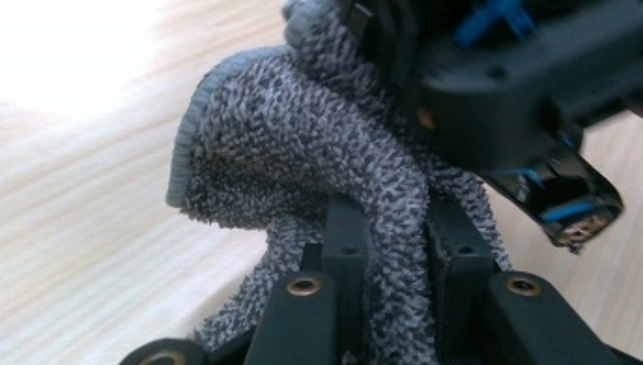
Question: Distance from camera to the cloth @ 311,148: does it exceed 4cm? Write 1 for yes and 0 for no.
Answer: 1

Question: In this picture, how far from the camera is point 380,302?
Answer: Close to 7.8cm.

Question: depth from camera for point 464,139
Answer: The depth is 7.8cm.

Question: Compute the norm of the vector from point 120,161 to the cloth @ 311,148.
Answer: About 16.2cm.

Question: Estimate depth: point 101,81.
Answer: Around 24.3cm.

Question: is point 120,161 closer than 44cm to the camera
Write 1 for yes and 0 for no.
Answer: 1

